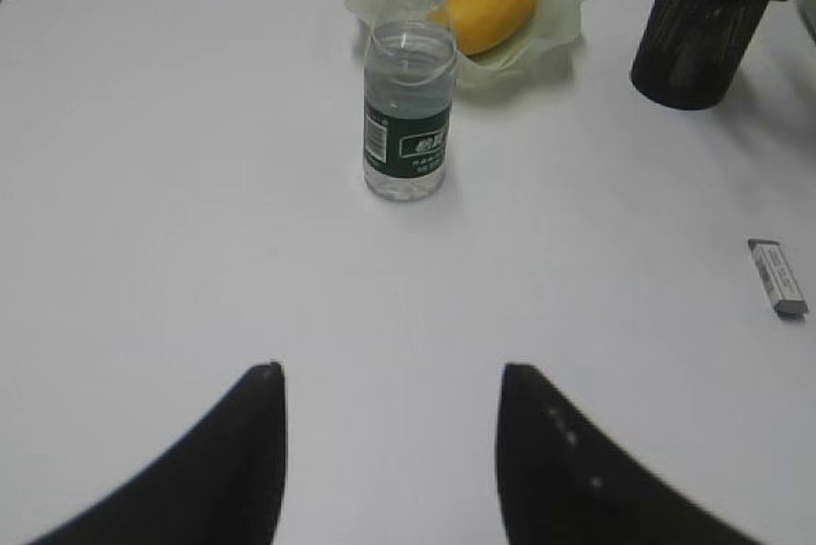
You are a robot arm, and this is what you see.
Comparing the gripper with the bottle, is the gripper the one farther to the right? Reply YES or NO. NO
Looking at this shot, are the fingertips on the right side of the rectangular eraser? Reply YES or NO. NO
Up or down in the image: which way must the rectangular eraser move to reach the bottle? Up
